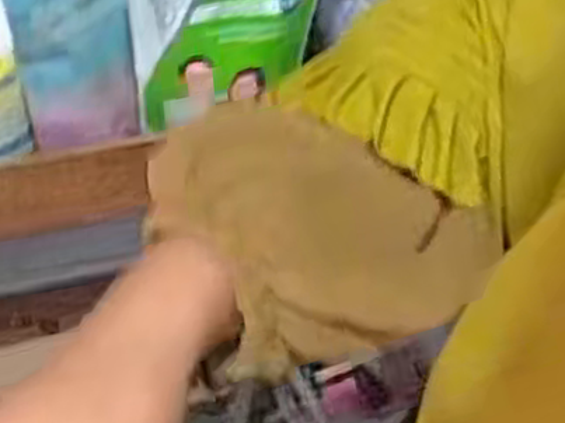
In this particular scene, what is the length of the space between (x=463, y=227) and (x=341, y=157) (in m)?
0.06

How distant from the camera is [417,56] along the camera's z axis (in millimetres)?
407

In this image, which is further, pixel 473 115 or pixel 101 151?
pixel 101 151

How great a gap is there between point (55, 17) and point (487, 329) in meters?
0.37

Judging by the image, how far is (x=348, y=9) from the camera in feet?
2.28

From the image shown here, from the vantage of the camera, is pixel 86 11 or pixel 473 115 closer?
pixel 473 115

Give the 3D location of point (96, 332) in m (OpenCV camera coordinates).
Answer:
(-0.060, 0.039, 0.337)

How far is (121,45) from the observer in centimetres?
68.3

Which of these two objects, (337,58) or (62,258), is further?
(62,258)

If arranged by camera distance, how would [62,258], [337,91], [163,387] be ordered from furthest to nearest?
[62,258]
[337,91]
[163,387]

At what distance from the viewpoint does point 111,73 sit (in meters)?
0.69

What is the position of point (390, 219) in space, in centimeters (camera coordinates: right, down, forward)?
(4.1, 0.3, 40.2)

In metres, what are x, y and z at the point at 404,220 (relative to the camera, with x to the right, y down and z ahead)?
(0.046, 0.003, 0.405)

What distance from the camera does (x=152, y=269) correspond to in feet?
1.14

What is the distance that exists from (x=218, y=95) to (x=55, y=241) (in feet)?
0.48

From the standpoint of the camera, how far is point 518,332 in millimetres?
357

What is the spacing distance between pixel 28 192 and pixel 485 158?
34.4 cm

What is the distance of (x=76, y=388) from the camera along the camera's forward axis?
0.33m

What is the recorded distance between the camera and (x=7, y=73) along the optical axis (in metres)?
0.64

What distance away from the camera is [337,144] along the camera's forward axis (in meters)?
0.40

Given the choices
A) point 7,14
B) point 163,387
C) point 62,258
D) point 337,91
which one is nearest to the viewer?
point 163,387

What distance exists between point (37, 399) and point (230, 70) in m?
0.38

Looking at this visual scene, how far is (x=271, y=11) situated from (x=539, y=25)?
1.004 feet
